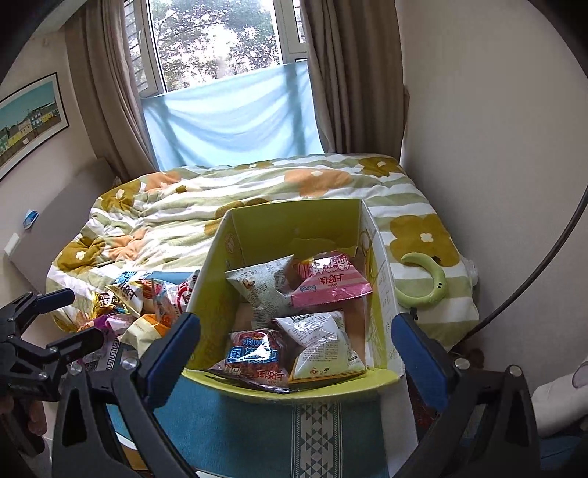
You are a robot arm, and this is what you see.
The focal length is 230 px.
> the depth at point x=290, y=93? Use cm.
Looks like 119.7 centimeters.
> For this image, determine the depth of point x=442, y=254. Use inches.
Close to 24.5 inches.
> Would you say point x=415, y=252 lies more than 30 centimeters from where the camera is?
Yes
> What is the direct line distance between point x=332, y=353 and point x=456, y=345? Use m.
They're about 0.616 meters apart.
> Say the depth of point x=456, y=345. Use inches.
Estimated at 22.0 inches.
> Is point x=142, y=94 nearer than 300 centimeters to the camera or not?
Yes
